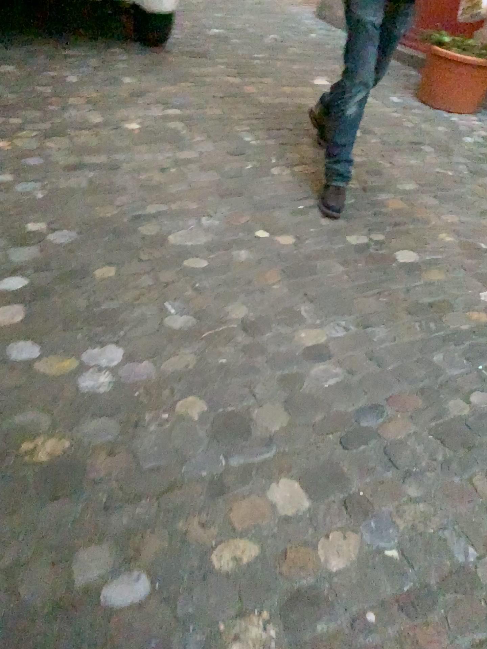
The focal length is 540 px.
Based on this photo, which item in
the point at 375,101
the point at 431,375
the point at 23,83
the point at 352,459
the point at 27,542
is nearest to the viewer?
the point at 27,542

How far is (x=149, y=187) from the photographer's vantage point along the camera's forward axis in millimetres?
2299

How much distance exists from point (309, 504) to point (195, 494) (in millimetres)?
265

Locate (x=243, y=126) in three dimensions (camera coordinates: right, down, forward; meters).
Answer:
(0.01, -1.06, 2.98)

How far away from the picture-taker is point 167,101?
3135 millimetres

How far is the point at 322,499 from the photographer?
4.13 ft

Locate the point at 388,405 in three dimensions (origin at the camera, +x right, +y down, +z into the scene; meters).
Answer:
(0.41, 0.25, 1.53)

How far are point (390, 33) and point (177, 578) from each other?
2174mm

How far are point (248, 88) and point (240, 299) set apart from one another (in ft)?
7.34

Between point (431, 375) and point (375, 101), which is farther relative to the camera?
point (375, 101)

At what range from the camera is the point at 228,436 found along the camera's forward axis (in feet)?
4.49

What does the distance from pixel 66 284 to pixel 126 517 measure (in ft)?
2.78

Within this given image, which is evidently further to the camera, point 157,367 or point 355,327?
point 355,327

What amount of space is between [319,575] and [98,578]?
1.47 ft

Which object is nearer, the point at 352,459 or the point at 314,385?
the point at 352,459

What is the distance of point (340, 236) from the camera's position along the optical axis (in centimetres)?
221

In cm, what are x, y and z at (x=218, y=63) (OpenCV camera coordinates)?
(-18, -183, 387)

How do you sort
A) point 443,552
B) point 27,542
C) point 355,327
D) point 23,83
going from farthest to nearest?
point 23,83, point 355,327, point 443,552, point 27,542

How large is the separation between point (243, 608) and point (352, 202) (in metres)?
1.85

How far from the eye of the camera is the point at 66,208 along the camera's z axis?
2078 mm

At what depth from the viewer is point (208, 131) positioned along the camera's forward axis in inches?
113

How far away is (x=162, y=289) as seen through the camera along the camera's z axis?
1.78 meters

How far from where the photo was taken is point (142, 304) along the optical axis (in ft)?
5.59
